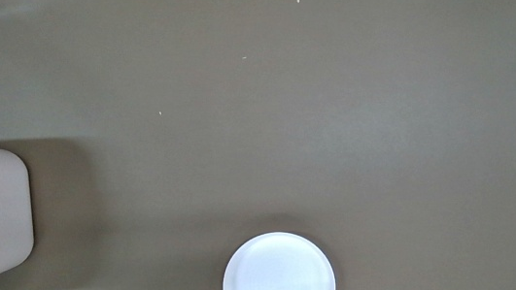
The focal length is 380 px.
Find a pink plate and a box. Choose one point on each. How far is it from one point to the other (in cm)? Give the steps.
Pink plate: pixel (273, 276), depth: about 62.6 cm
Box: pixel (7, 207), depth: about 56.3 cm
Offset across the image: about 41.6 cm
Depth offset = 62.6 - 56.3 = 6.3 cm
Total distance = sqrt(offset across the image^2 + depth offset^2) = sqrt(41.6^2 + 6.3^2) = 42.1 cm
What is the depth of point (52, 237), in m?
0.632
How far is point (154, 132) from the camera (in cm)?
62.5
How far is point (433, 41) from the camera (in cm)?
61.5
